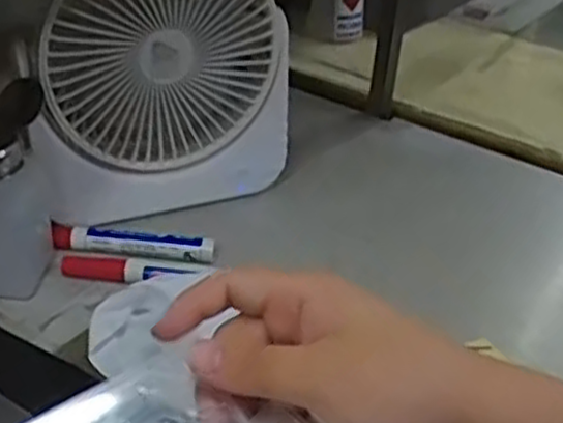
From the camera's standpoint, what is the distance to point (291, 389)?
32.7 cm

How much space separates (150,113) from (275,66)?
3.80 inches

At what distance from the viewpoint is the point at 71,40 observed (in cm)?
50.4

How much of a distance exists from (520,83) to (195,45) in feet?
1.530

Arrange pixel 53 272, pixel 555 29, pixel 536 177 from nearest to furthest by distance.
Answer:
pixel 53 272, pixel 536 177, pixel 555 29

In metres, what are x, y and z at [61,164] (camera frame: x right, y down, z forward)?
(-0.151, -0.032, 0.547)

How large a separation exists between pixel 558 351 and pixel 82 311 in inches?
12.09

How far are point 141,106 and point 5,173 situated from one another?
0.112m

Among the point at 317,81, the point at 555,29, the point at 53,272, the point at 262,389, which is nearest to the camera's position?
the point at 262,389

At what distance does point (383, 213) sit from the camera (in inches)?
25.75

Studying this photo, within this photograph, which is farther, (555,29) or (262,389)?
(555,29)

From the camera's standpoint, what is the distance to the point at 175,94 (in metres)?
0.552

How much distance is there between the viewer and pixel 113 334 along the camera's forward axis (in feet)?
1.526

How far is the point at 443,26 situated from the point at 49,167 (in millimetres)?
625

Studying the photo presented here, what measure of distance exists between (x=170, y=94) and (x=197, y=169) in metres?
0.065

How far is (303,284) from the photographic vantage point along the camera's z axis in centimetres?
34.7

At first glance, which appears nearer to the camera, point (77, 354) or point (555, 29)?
point (77, 354)

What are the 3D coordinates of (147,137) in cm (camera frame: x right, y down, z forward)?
(-9.5, -5.2, 56.3)

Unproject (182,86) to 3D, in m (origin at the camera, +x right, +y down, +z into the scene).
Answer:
(-0.068, -0.086, 0.551)

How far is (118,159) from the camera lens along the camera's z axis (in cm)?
56.2

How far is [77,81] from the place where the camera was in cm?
52.4

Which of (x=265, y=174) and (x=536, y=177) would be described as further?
(x=536, y=177)

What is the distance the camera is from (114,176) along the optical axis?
570mm
